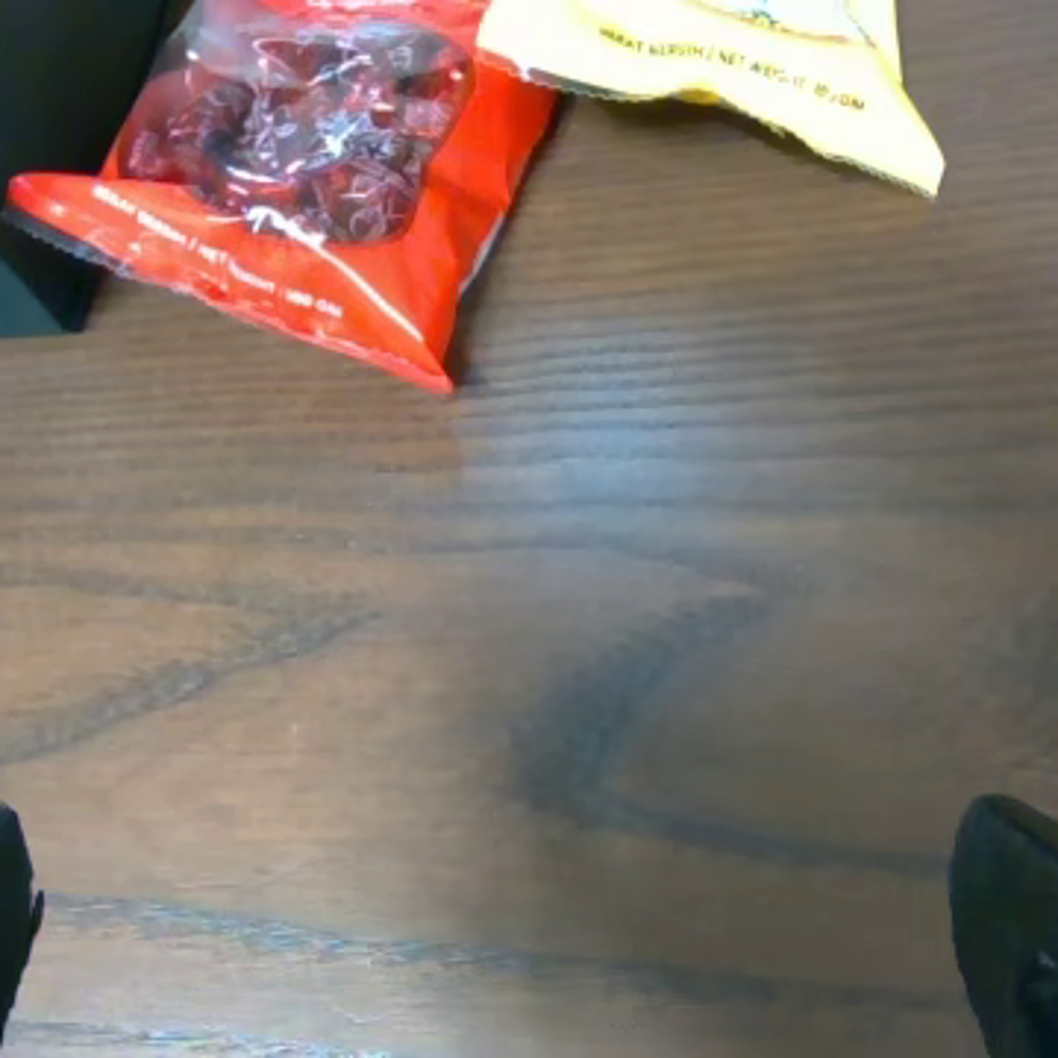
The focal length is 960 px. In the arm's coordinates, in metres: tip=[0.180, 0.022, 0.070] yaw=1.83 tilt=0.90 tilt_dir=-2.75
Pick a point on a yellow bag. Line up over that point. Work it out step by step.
Yellow bag: at (794, 60)
Going straight down, the gripper lands at: (555, 928)
Offset right in the image ≈ 0.061 m
Offset up in the image ≈ 0.175 m
Image right, in the arm's axes = (cos(yaw), sin(yaw)) = (cos(1.83), sin(1.83)) = (-0.256, 0.967)
Image up, in the arm's axes = (-sin(yaw), cos(yaw)) = (-0.967, -0.256)
Move = offset right × image right + offset up × image up = 0.061 × (-0.256, 0.967) + 0.175 × (-0.967, -0.256) = (-0.185, 0.014) m
Target = tip + move = (0.180, 0.022) + (-0.185, 0.014) = (-0.005, 0.036) m
Length of the move = √((-0.185)² + 0.014²) = 0.186 m
Already lined up (within 0.02 m)? 0.186 ≥ 0.02, so no
